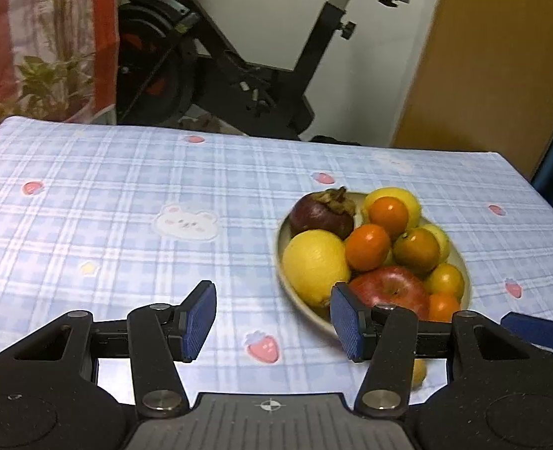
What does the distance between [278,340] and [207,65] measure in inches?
40.34

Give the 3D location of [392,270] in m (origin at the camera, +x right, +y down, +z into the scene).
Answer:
(0.087, 0.035, 0.271)

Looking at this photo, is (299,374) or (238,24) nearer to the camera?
(299,374)

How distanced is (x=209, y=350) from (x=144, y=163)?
254 millimetres

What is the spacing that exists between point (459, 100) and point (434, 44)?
116mm

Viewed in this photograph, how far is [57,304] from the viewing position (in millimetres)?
262

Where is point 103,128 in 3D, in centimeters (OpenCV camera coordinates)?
(-24.5, -13.3, 47.5)

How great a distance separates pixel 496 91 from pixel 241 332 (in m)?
0.619

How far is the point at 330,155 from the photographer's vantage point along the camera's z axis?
510 millimetres

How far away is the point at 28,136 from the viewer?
0.429 metres

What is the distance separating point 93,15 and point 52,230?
85.1 cm

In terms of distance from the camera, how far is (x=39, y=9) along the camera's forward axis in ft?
2.179

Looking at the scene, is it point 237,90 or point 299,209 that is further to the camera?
point 237,90

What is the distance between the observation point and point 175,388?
66 millimetres

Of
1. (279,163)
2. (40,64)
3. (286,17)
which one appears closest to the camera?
(279,163)

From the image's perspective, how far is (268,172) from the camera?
45.1 cm

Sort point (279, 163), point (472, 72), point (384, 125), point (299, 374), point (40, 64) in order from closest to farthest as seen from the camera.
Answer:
point (299, 374) < point (279, 163) < point (472, 72) < point (40, 64) < point (384, 125)

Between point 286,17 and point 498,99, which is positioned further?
point 286,17

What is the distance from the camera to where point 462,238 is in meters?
0.413

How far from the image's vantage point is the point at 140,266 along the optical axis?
310 mm

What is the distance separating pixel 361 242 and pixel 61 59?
0.955 metres

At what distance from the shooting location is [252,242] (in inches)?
14.01

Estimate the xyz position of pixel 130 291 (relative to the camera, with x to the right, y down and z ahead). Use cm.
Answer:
(-12.0, 5.6, 28.9)
